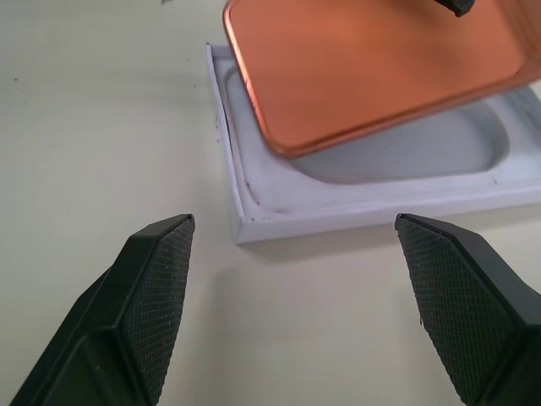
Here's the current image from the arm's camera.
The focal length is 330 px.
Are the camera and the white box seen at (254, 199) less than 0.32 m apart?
yes
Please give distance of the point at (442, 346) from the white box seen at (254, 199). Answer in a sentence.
The point at (442, 346) and the white box seen at (254, 199) are 0.087 m apart.
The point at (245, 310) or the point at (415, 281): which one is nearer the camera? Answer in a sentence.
The point at (245, 310) and the point at (415, 281) differ in depth, and the closer of them is the point at (415, 281).
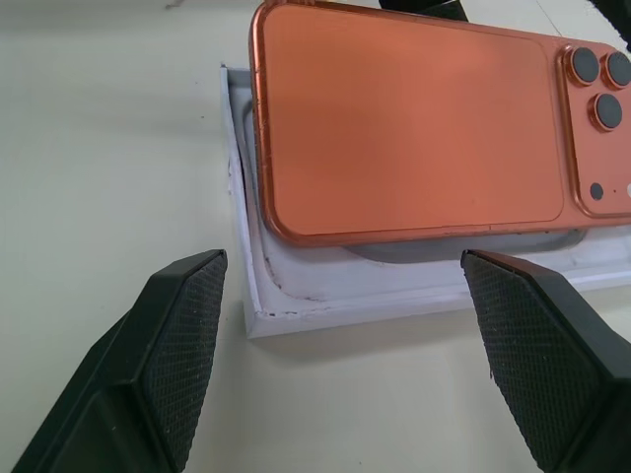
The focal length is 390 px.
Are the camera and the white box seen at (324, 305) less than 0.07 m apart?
no
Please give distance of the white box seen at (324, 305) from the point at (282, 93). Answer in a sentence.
The white box seen at (324, 305) and the point at (282, 93) are 0.067 m apart.
